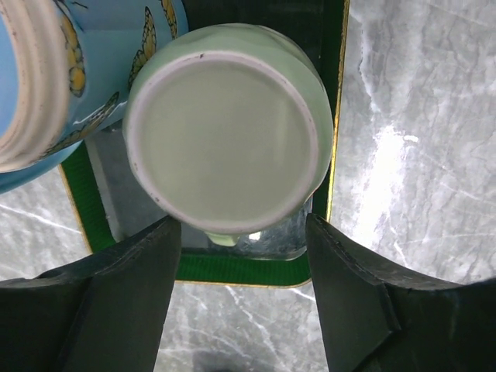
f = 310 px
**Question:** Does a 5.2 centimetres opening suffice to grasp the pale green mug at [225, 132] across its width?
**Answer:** No

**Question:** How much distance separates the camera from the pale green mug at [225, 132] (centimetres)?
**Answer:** 10.4 centimetres from the camera.

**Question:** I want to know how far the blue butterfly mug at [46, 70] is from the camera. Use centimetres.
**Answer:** I'd say 8.0 centimetres.

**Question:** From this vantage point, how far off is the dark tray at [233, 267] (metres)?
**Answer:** Its depth is about 0.245 metres.

